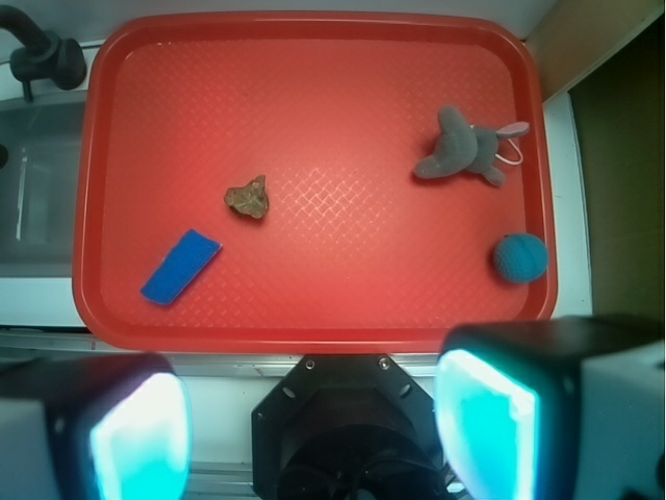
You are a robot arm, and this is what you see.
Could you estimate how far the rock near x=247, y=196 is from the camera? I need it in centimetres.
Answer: 27.2 centimetres
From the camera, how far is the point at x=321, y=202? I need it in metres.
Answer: 0.300 metres
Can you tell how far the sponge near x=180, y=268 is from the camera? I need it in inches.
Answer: 11.1 inches
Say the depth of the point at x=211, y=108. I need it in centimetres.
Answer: 30.8 centimetres
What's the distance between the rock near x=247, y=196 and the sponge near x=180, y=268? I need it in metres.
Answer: 0.082 metres
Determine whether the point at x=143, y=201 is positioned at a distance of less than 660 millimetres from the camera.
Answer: Yes
